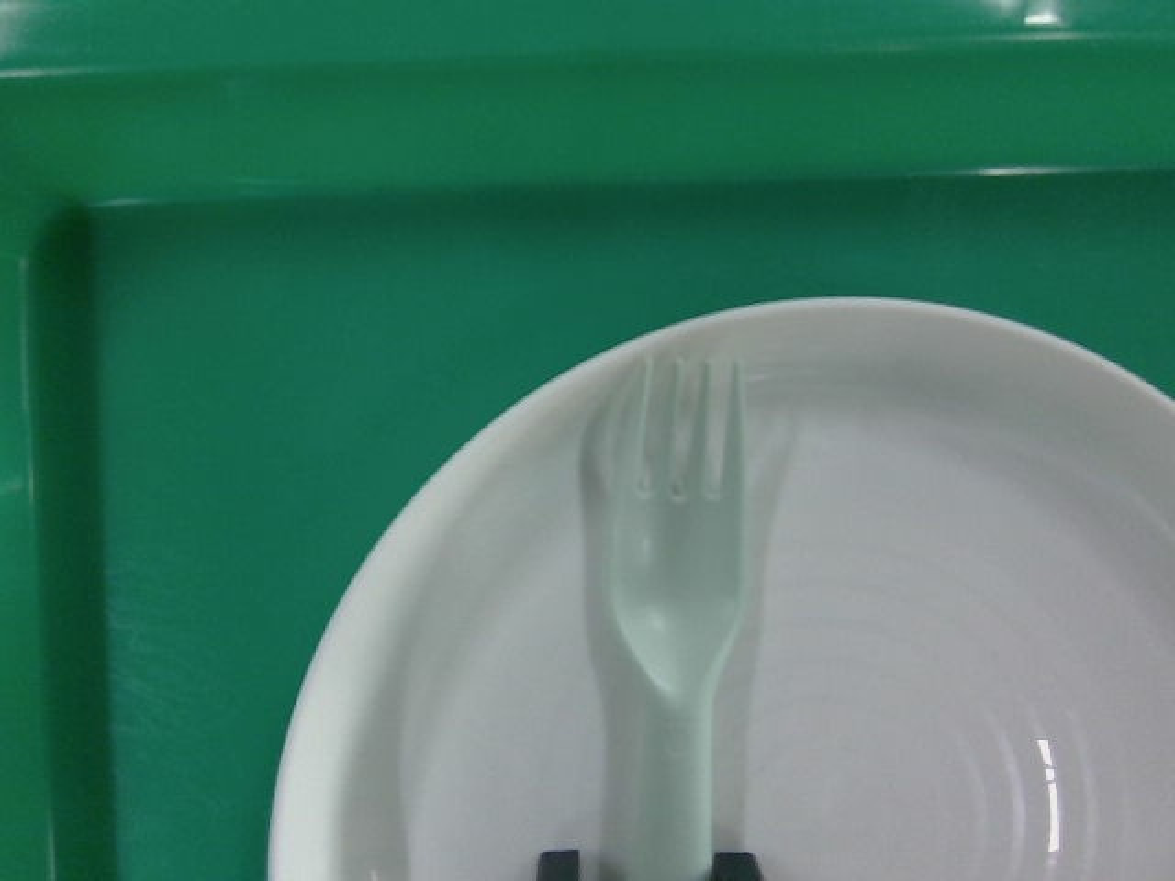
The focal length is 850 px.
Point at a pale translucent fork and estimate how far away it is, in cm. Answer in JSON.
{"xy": [672, 588], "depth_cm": 15.1}
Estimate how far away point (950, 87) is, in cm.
13.9
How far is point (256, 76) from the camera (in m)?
0.128
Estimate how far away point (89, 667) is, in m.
0.156
